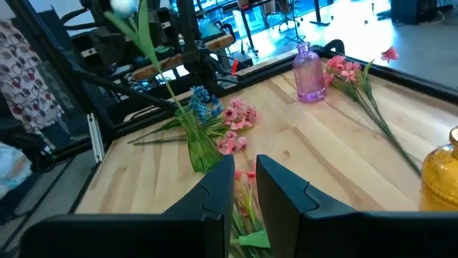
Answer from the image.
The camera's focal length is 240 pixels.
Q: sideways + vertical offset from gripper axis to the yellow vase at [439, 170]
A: 16.7 cm right / 4.7 cm down
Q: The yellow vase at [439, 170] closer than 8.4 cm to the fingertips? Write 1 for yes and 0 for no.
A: 0
